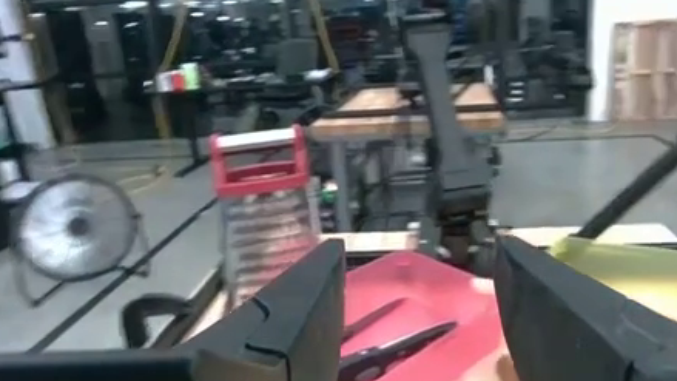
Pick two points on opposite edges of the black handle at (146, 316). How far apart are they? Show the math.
Actual size: about 8.7 cm
Endpoints: (123, 334), (174, 296)
Size in pixels = sqrt((174 - 123)^2 + (334 - 296)^2) = 64 px
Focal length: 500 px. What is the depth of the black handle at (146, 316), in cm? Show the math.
Depth = focal length * actual size / size in pixels = 500 * 8.7 / 64 = 68.0 cm
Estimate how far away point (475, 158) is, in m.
0.69
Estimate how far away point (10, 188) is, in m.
3.51
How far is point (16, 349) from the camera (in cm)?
218.6
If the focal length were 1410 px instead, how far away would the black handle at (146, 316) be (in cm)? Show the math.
Depth = focal length * actual size / size in pixels = 1410 * 8.7 / 64 = 191.7 cm
